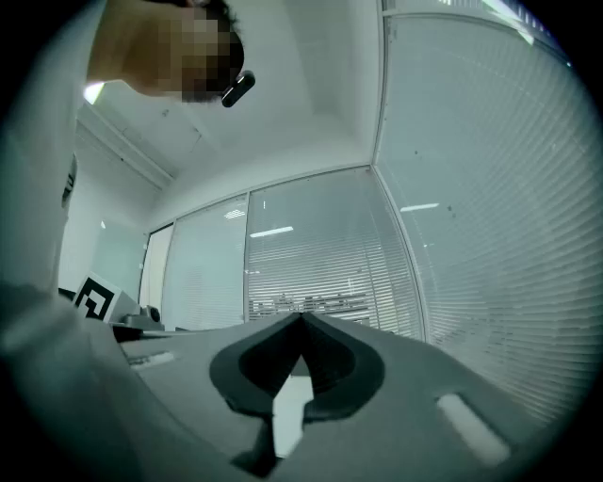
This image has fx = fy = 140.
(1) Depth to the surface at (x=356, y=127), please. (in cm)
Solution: 112.3
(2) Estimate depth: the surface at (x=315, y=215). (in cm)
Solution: 105.6
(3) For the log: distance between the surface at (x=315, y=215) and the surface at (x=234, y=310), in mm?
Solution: 946
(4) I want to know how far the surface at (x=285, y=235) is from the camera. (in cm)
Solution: 105.7
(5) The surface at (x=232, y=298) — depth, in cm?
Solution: 98.5
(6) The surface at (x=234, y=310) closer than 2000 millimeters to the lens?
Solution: Yep.
